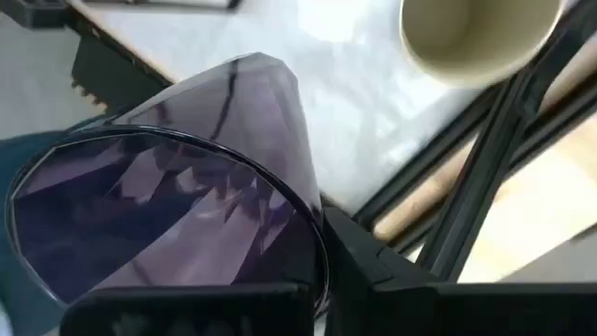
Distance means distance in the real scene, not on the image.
Question: Determine the distance from the point at (48, 24) to the point at (580, 91).
Answer: Estimated: 21.4 inches.

Question: What's the distance from my viewpoint to the point at (405, 224)?
Answer: Estimated at 14.2 inches.

Question: The point at (580, 91): less than 4.3 inches from camera?
Answer: No.

Question: Is the separation between the point at (381, 185) and the camera under 30 inches?
Answer: Yes.

Question: Of the point at (105, 206) and the point at (48, 24), which has the smaller depth?
Answer: The closer one is the point at (105, 206).

